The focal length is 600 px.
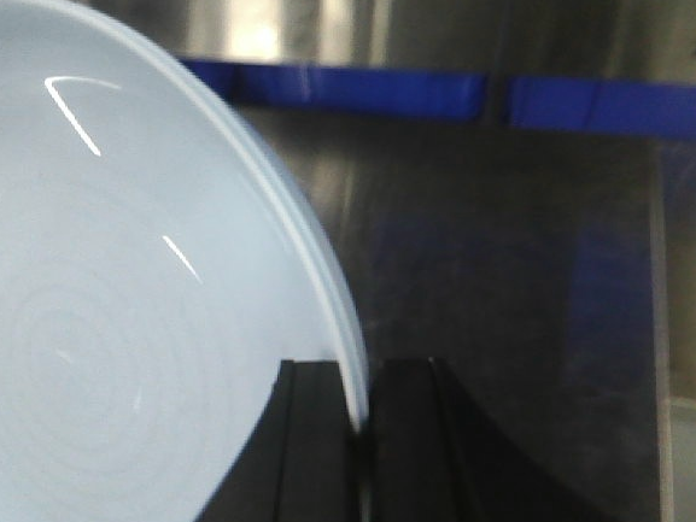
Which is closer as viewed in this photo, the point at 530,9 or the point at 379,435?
the point at 379,435

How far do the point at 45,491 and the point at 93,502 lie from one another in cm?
1.6

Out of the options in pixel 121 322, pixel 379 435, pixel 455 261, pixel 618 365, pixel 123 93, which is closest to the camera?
pixel 379 435

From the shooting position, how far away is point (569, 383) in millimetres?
305

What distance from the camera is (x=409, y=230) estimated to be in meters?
0.377

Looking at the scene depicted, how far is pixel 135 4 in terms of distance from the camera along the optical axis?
39.3 centimetres

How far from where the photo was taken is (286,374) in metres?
0.108

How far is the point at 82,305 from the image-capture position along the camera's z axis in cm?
15.8

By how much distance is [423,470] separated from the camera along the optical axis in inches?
3.27

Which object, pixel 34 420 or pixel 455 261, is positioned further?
pixel 455 261

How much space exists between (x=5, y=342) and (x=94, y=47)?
8.8cm

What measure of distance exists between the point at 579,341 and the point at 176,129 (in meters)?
0.258

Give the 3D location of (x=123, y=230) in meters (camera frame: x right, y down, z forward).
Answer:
(-0.055, -0.007, 0.148)

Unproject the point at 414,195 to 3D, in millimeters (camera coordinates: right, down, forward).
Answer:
(44, -43, 394)

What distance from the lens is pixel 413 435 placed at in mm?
90

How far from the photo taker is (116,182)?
144 millimetres

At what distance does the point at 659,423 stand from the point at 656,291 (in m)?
0.080

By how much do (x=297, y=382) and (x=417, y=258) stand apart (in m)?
0.264

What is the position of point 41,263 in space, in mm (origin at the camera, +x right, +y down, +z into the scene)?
(-80, 1, 158)

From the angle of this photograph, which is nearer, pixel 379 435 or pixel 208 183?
pixel 379 435

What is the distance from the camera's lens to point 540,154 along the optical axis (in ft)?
1.316

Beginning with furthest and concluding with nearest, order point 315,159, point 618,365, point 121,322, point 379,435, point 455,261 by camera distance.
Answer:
point 315,159 > point 455,261 > point 618,365 > point 121,322 > point 379,435

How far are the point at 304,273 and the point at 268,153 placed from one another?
0.028m
